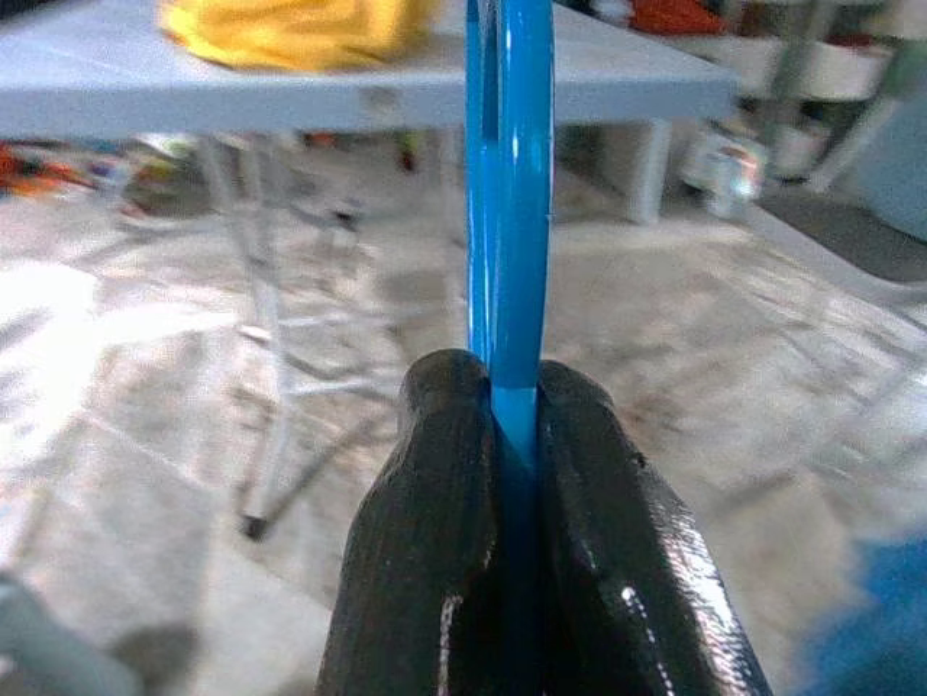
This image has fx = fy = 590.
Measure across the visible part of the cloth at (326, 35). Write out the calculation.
Physical span ≈ 24.7 cm
Edge pixels: (171, 35), (423, 35)
Span in the image = 423 - 171 = 252 px
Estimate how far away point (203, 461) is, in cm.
108.4
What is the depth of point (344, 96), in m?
0.51
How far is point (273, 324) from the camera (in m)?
1.00
